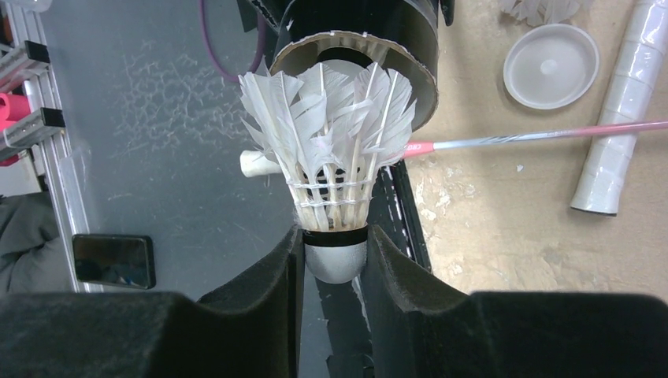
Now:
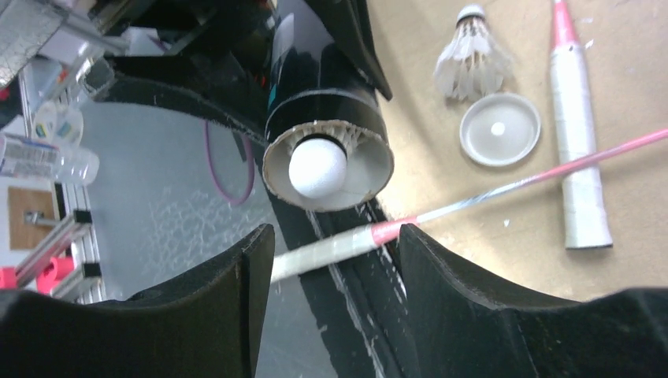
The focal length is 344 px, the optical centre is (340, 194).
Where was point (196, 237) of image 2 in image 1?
[180, 107]
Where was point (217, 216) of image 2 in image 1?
[206, 89]
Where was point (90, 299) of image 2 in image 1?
[52, 148]
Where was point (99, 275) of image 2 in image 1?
[62, 125]
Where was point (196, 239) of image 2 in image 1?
[180, 109]
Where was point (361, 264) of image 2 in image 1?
hidden
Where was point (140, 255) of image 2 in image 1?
[112, 113]
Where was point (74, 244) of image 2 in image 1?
[28, 83]
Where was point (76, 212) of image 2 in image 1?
[28, 44]
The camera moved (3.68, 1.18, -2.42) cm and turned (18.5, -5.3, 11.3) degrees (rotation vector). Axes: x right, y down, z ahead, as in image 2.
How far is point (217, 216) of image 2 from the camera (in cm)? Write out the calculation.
Same point in image 1: (206, 89)
Lens distortion: small
Corrected for the turn = (206, 89) rotated by (-18.5, 5.3, -11.3) degrees = (239, 227)
Parallax in x = 239 - 217 = 22 px
Pixels from centre = 239 - 340 = -101 px
Depth = (focal length * move right - pixels from centre * move ahead) / parallax = (344 * 3.68 - (-101) * (-2.42)) / 22 = (1265.92 - 244.42) / 22 = 1021.5 / 22 = 46.4 cm
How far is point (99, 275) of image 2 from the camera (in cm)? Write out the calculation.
Same point in image 1: (62, 125)
Lens distortion: small
Corrected for the turn = (62, 125) rotated by (-18.5, 5.3, -11.3) degrees = (111, 287)
Parallax in x = 111 - 99 = 12 px
Pixels from centre = 111 - 340 = -229 px
Depth = (focal length * move right - pixels from centre * move ahead) / parallax = (344 * 3.68 - (-229) * (-2.42)) / 12 = (1265.92 - 554.18) / 12 = 711.74 / 12 = 59.3 cm
